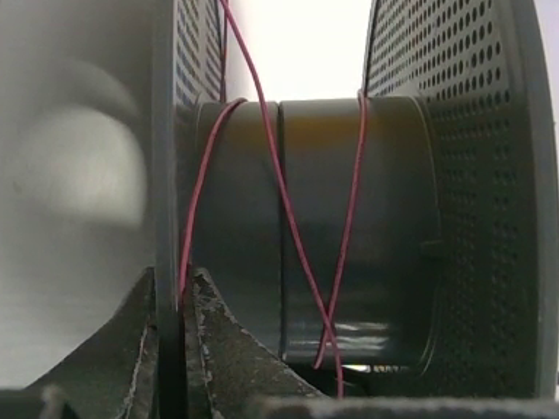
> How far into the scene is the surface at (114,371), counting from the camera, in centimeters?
8.2 centimeters
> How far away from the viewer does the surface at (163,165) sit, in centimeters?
11.1 centimeters
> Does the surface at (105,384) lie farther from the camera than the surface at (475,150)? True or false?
False
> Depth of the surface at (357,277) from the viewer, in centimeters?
16.5 centimeters
